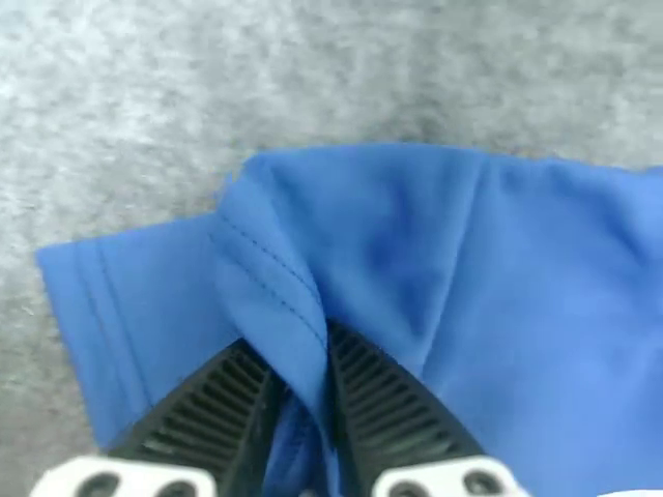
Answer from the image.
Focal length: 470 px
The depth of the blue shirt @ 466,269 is thirteen centimetres.
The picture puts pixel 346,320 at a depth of thirteen centimetres.
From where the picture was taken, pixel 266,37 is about twelve centimetres away.
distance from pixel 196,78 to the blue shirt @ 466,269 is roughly nine centimetres
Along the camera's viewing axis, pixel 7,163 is twelve centimetres out.
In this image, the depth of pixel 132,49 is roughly eleven centimetres.
